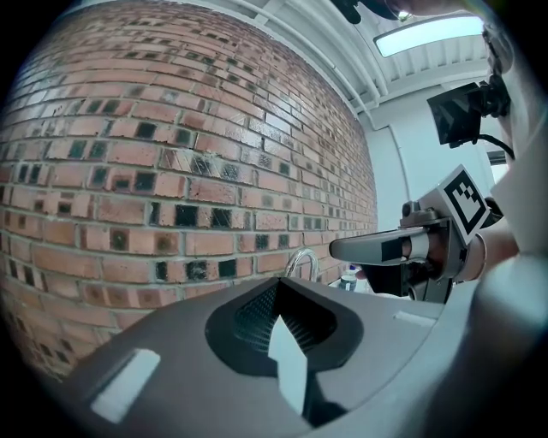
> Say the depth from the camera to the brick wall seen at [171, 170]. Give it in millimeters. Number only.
227
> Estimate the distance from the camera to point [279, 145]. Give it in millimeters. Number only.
417
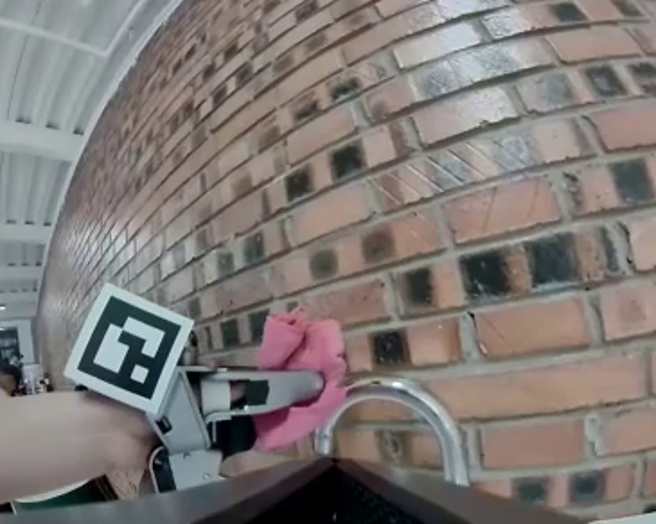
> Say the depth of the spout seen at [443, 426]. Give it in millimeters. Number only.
180
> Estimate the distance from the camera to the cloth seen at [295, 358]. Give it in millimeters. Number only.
231
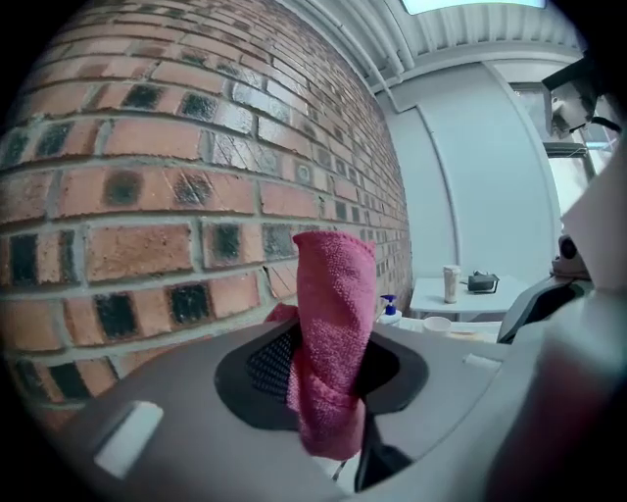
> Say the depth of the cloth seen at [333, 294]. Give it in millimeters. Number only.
74
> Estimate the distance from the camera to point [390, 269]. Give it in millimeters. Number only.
622
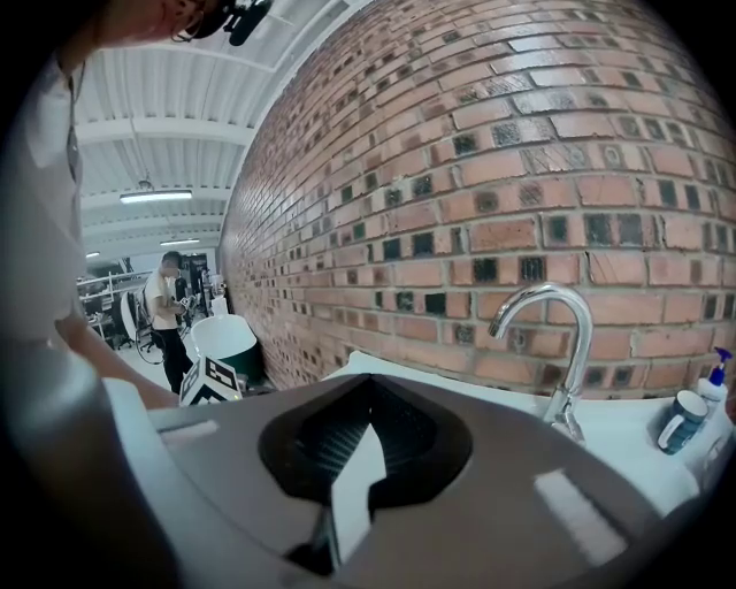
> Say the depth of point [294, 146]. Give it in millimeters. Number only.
635
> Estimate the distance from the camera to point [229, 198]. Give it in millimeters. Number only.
2338
